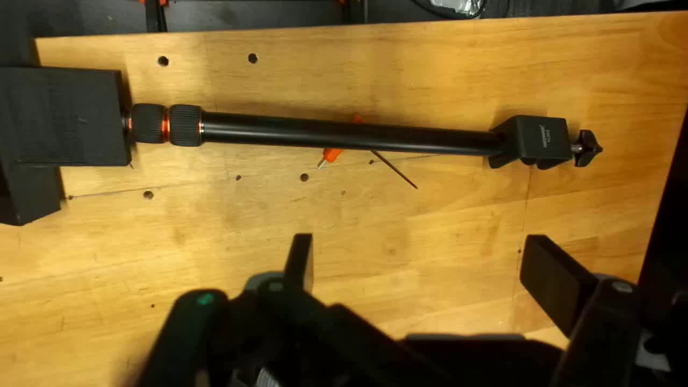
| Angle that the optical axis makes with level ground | 65 deg |
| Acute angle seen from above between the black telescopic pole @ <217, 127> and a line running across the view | 7 deg |
